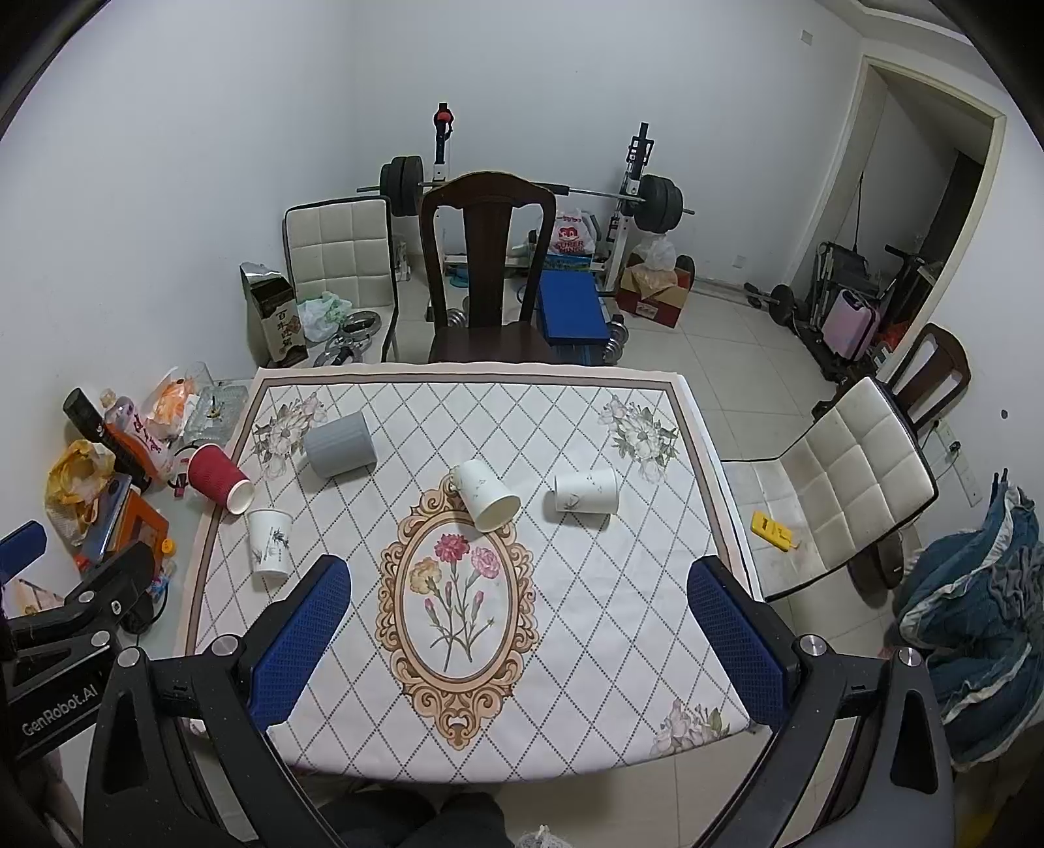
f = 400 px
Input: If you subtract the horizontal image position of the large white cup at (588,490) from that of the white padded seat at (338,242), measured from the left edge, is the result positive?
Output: No.
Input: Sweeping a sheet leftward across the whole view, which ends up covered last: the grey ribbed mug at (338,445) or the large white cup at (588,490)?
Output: The grey ribbed mug.
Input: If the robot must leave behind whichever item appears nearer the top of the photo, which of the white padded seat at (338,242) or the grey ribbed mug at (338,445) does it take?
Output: The grey ribbed mug.
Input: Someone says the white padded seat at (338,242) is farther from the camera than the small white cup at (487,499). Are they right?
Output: Yes.
